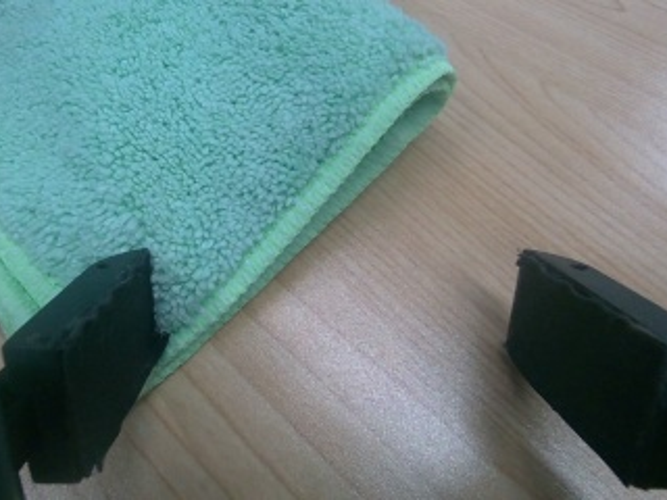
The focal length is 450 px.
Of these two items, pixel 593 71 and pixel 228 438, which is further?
pixel 593 71

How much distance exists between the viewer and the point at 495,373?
102 millimetres

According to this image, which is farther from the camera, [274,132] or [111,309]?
[274,132]

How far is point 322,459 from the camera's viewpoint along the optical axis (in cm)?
9.2

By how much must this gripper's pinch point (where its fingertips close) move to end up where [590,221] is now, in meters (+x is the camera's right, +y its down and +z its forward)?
(0.067, -0.014, 0.009)

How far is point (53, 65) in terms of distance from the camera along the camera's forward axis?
10.6 centimetres

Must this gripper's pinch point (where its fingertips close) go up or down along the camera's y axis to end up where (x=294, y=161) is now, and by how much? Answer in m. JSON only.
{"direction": "up", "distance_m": 0.024}

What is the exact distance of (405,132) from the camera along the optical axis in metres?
0.103

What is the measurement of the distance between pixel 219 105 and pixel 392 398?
0.074 meters

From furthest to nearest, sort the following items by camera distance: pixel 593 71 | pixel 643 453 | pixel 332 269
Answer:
1. pixel 593 71
2. pixel 332 269
3. pixel 643 453

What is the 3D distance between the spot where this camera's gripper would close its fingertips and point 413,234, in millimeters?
24

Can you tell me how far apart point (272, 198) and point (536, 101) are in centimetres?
9.5

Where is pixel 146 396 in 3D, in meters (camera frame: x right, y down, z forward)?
(-0.040, 0.032, 0.094)

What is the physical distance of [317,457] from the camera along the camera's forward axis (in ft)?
0.301

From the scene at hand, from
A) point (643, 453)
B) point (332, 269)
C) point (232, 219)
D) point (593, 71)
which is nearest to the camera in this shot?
point (643, 453)

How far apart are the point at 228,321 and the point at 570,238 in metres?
0.087

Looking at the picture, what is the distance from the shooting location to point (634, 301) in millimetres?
71

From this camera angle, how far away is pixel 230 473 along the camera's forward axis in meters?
0.089

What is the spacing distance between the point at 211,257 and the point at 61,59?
0.068 m

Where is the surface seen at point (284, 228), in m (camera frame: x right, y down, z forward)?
(-0.010, -0.004, 0.091)

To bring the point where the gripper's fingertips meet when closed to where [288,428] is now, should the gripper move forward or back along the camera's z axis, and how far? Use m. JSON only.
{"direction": "back", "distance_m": 0.019}

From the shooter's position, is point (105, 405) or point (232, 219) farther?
point (232, 219)

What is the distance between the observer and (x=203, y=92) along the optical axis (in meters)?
0.098

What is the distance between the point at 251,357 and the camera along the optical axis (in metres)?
0.100

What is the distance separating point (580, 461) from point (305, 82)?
0.097m

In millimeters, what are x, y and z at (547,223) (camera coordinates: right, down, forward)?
(54, -7, 121)

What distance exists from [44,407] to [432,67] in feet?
0.294
